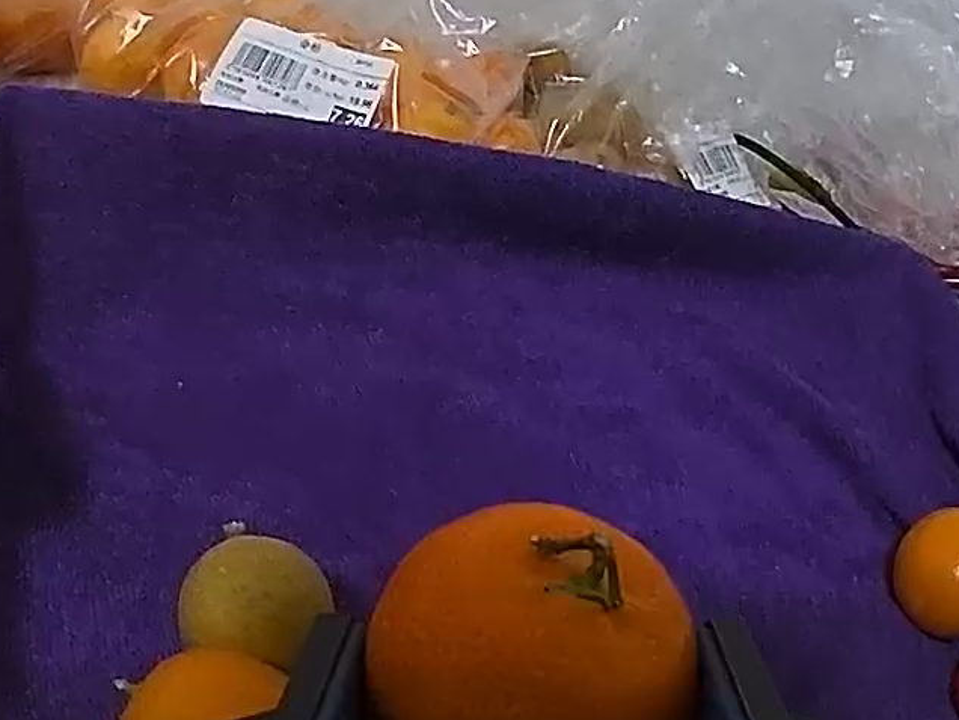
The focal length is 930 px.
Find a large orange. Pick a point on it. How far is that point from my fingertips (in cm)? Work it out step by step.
Where the fingertips would meet: at (526, 646), depth: about 13.1 cm
Large orange: at (528, 663), depth: about 10.1 cm
Ahead = object depth - fingertip depth = 10.1 - 13.1 = -3.0 cm
Right of the fingertips: about 0.0 cm
Down from the fingertips: about -0.6 cm
Straight-line distance = sqrt(ahead^2 + right^2 + down^2) = sqrt((-3.0)^2 + 0.0^2 + (-0.6)^2) = 3.1 cm
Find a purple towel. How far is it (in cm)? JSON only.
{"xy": [394, 355], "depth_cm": 23.0}
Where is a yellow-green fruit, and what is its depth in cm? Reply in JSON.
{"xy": [251, 600], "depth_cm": 13.6}
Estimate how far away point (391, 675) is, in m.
0.107
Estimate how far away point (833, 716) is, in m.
0.192
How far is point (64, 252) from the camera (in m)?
0.200
